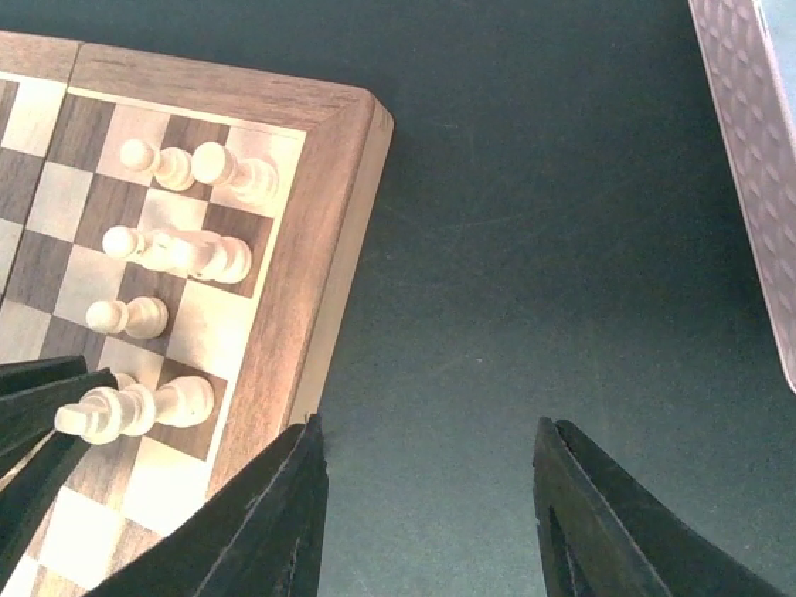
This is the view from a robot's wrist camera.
If you want to line up with the board located at <259, 335>, is it a left or a right move?
[A] left [B] right
A
What forward distance along the gripper's axis separates the fingertips from the board located at <259, 335>?
[A] 95 mm [B] 145 mm [C] 62 mm
A
